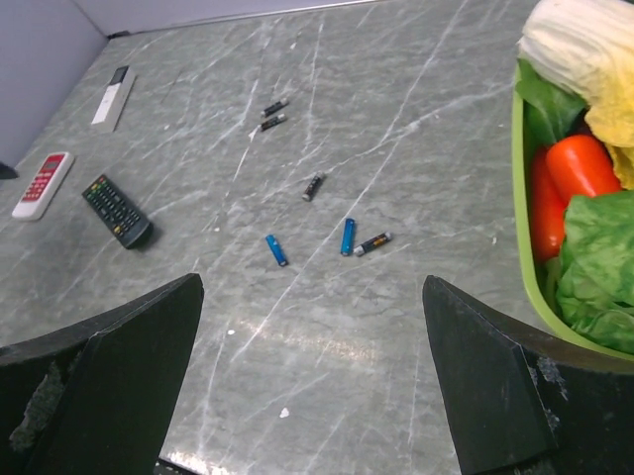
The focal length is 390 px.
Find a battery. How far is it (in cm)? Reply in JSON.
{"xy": [381, 239], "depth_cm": 41.8}
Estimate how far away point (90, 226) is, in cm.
58.3
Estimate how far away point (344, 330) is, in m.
0.390
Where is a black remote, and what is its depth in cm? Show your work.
Location: (131, 227)
Opposite edges: (105, 224), (130, 200)
Size in the image = sqrt((130 - 105)**2 + (224 - 200)**2) = 35 px
True size ~ 4.8 cm
Distance = focal length * true size / size in the image = 390 * 4.8 / 35 = 53.5 cm
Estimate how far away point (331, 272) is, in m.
0.426
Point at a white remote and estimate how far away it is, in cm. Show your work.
Location: (32, 207)
Opposite edges: (23, 219), (66, 152)
Size in the image = sqrt((66 - 23)**2 + (219 - 152)**2) = 80 px
True size ~ 13.5 cm
Distance = focal length * true size / size in the image = 390 * 13.5 / 80 = 65.8 cm
